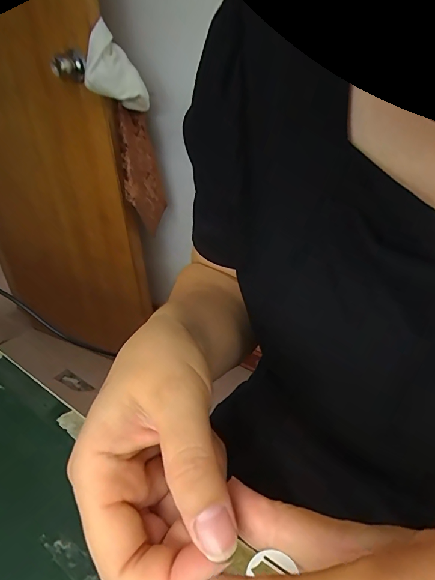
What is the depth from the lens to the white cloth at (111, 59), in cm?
86.7
